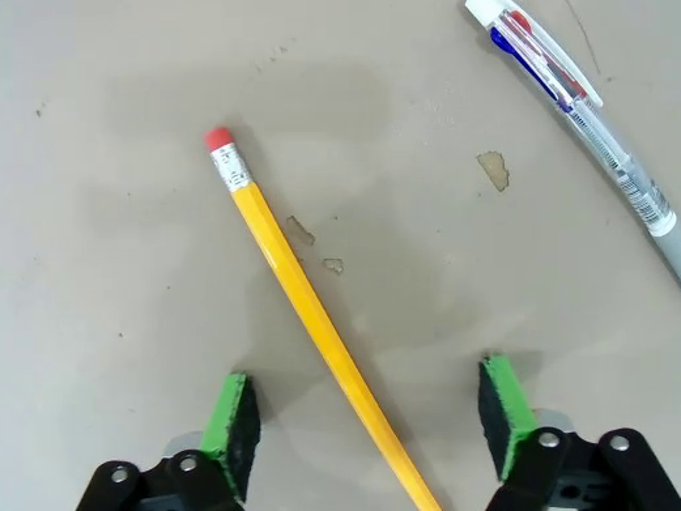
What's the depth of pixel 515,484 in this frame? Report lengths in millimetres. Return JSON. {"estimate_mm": 83}
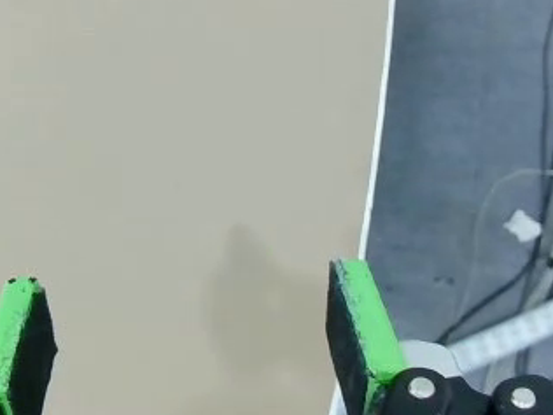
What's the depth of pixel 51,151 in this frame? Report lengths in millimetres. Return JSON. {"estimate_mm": 324}
